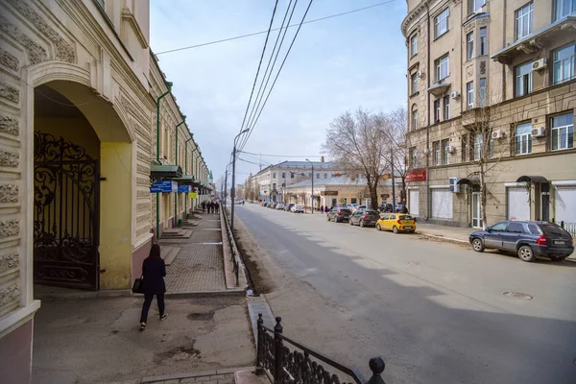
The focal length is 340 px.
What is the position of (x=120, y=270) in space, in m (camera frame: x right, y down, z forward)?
(-4.01, 1.87, 8.04)

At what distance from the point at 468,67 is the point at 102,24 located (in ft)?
79.4

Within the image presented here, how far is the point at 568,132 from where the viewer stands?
1742 cm

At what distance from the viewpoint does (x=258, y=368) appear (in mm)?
4637

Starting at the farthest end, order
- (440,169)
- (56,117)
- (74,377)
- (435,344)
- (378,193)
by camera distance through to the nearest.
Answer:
(378,193), (440,169), (56,117), (435,344), (74,377)

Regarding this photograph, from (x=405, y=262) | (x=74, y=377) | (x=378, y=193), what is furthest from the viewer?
(x=378, y=193)

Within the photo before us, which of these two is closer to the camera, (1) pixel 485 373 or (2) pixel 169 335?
(1) pixel 485 373

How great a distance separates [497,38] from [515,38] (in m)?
1.15

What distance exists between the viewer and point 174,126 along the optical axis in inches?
874

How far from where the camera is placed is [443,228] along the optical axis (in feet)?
81.1

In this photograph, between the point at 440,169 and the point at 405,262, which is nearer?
the point at 405,262

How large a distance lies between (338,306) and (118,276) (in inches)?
207

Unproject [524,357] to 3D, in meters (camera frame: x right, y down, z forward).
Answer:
(3.62, 2.54, 5.14)

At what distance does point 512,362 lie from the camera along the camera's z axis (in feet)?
16.4

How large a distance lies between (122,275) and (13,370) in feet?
15.8

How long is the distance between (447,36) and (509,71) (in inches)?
264

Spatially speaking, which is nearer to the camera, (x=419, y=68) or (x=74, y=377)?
(x=74, y=377)

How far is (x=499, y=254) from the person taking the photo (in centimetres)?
1459

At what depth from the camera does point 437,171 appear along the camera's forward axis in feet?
88.9

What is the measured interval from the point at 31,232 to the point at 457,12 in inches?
1143

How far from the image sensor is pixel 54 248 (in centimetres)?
849

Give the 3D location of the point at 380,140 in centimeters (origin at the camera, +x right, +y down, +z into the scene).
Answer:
(879, -487, 3183)

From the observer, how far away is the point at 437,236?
20547 millimetres
